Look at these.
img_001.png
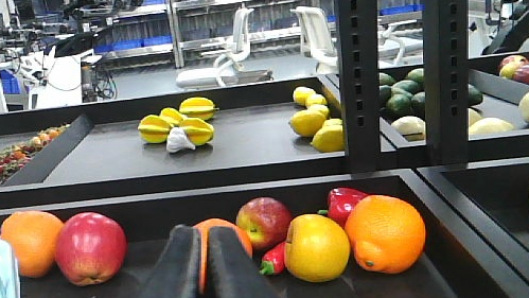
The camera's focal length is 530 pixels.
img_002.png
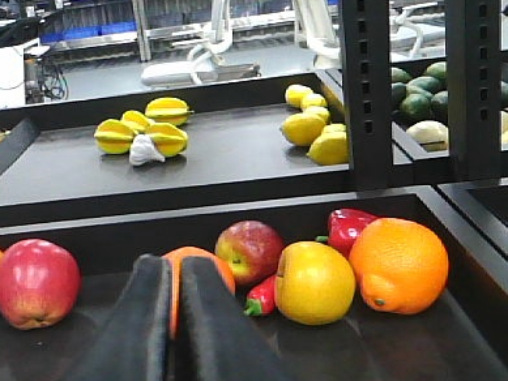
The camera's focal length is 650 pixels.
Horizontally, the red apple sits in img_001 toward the left.
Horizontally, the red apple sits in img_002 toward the left.
